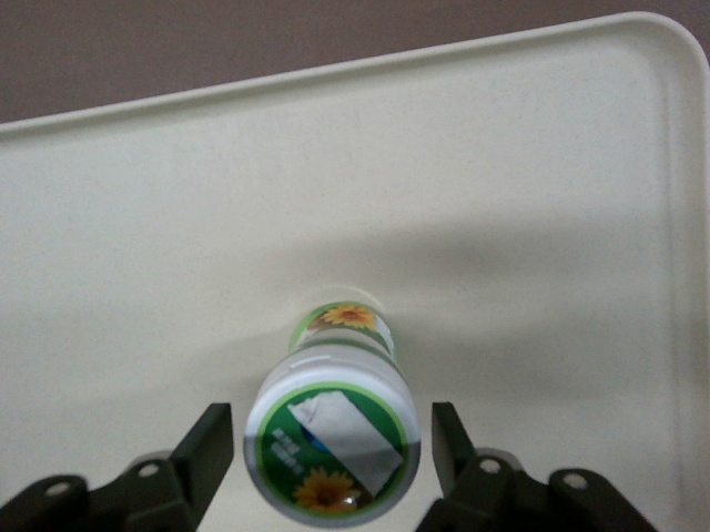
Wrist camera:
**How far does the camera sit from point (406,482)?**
12.9 centimeters

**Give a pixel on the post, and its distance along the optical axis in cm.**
post not visible

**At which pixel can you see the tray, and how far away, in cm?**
(499,166), 19.5 centimeters

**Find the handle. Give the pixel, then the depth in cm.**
not found

